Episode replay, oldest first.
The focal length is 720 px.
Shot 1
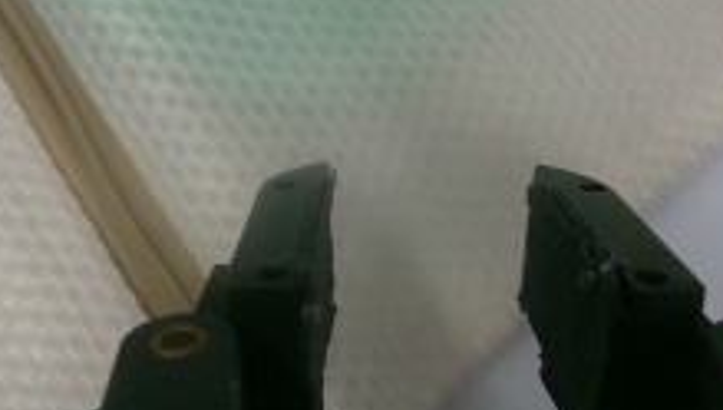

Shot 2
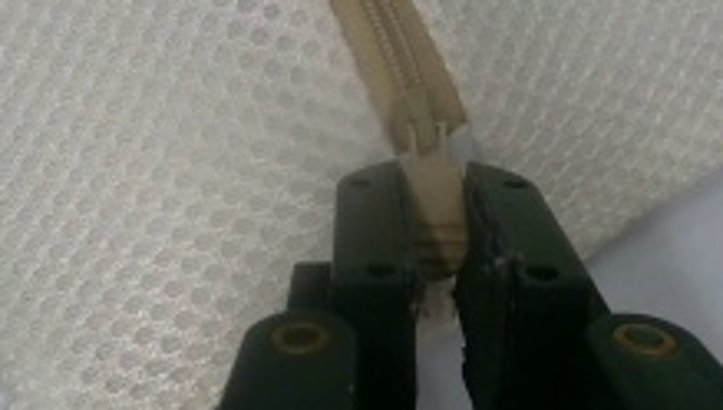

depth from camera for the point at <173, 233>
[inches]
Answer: 4.2 in
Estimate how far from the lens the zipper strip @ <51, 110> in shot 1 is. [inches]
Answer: 5.5 in
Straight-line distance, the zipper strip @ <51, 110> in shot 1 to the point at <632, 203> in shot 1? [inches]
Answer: 4.7 in
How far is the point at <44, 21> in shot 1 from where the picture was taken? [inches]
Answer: 5.7 in
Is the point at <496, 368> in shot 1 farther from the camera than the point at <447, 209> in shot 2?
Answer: yes
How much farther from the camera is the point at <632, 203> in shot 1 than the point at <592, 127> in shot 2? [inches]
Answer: 1.0 in
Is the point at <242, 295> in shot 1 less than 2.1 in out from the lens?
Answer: no
